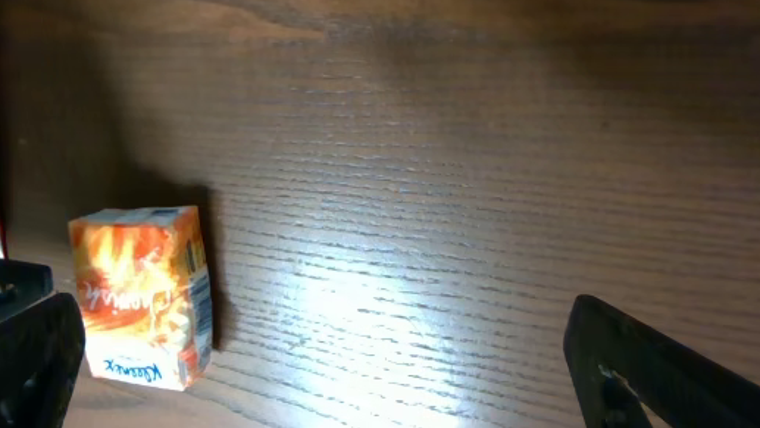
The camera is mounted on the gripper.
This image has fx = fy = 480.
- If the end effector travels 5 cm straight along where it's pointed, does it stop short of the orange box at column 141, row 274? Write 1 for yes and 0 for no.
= 1
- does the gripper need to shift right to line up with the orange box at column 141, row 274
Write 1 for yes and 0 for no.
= 0
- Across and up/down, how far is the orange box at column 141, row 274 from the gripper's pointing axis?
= left by 7.3 cm and down by 5.0 cm
